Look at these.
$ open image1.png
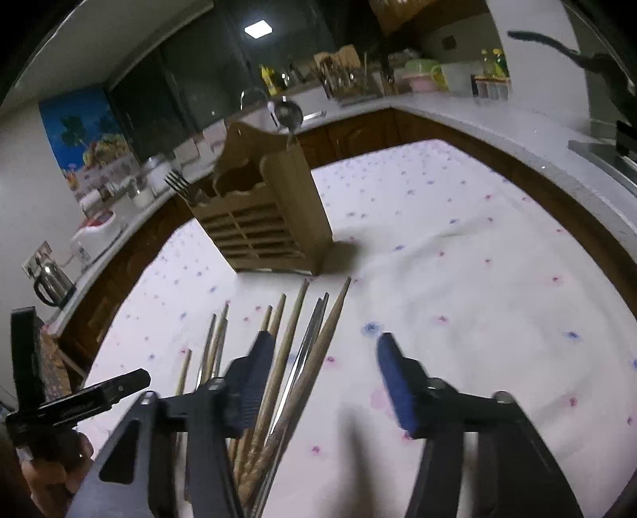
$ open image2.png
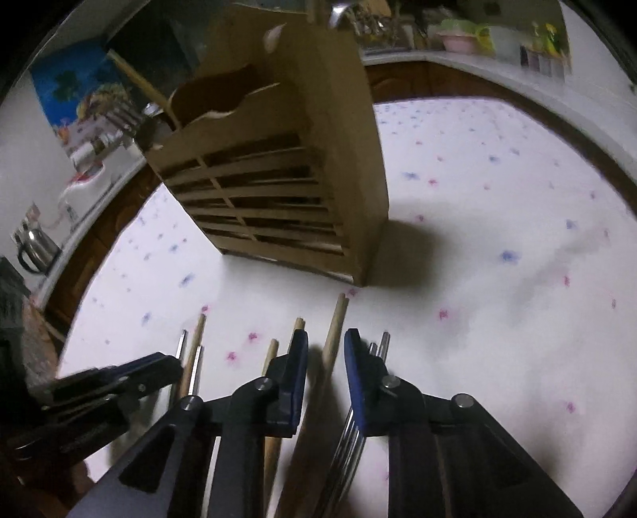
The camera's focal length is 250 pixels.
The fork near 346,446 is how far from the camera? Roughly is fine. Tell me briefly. The camera is 4 inches from the fork near 346,446.
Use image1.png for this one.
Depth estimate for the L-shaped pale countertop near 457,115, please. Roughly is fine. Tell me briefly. About 18 inches from the camera.
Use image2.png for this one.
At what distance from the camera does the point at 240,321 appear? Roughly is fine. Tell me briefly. Close to 6 inches.
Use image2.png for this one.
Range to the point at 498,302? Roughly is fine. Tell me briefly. About 4 inches.
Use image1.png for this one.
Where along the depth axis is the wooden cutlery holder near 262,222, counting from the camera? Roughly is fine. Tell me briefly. It's 10 inches away.
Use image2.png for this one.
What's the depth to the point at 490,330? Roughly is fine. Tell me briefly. The point at 490,330 sits about 4 inches away.
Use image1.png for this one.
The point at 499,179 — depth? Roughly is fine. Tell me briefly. Close to 11 inches.
